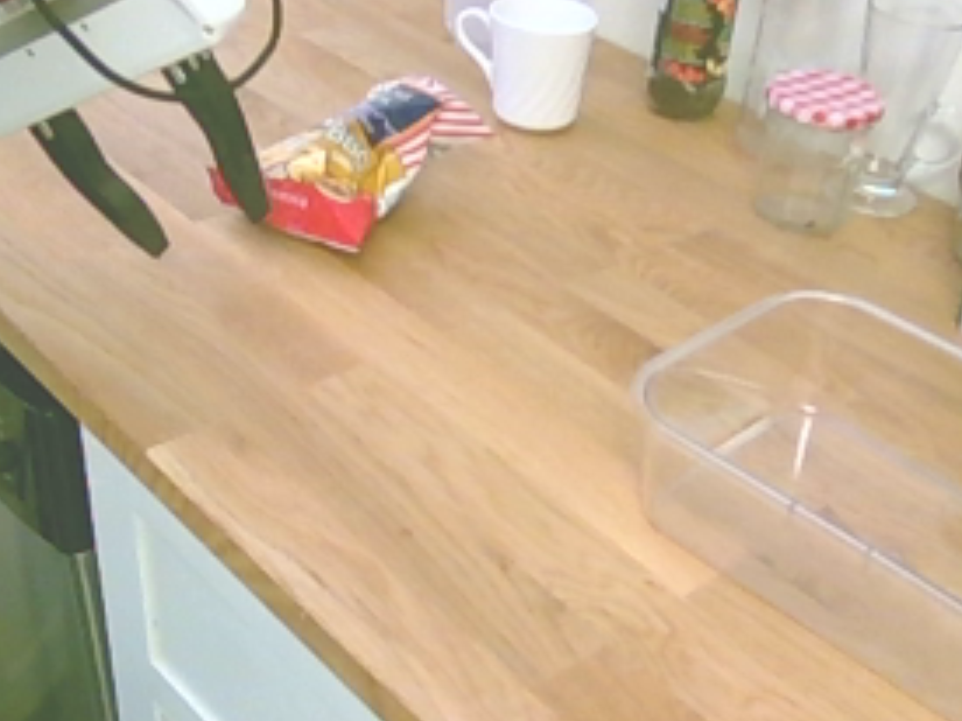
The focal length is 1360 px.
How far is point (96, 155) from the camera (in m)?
0.79
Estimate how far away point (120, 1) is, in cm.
69.3
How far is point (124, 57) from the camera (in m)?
0.72
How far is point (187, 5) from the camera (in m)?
0.68
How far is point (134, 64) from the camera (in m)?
0.72
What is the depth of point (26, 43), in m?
0.73
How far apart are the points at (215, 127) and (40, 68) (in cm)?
10.3
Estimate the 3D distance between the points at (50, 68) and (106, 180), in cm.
7.4
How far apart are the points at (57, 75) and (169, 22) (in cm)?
9.0
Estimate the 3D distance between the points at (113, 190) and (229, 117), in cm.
9.8
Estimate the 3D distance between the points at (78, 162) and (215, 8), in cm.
15.6
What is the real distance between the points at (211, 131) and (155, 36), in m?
0.06
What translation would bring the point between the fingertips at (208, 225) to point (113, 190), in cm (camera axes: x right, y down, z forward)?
-5.4, -2.0, -0.4
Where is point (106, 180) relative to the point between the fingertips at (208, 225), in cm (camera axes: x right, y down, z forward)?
-5.7, -2.5, -0.7
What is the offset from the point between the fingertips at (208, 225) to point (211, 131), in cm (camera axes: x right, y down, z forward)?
1.7, -4.0, -6.3
